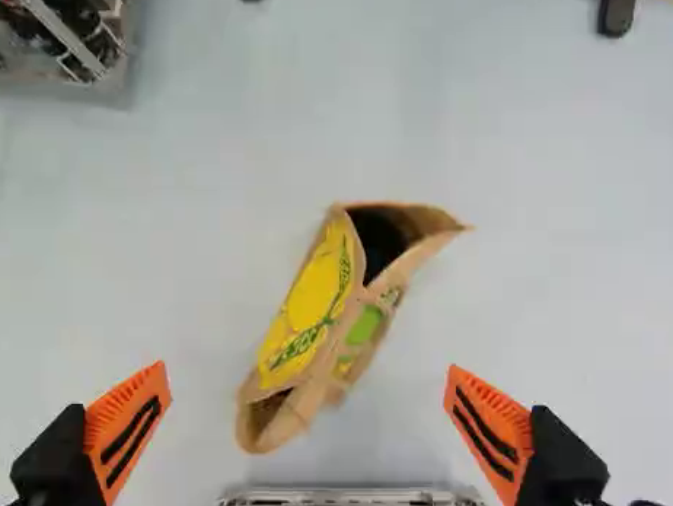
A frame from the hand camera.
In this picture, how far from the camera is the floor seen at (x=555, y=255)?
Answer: 0.807 metres
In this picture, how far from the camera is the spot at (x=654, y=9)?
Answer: 0.869 metres
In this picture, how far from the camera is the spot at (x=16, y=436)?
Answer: 0.723 metres
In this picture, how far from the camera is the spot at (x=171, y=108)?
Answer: 0.831 metres
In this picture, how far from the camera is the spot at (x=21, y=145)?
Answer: 0.817 metres
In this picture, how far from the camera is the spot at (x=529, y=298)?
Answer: 0.796 metres
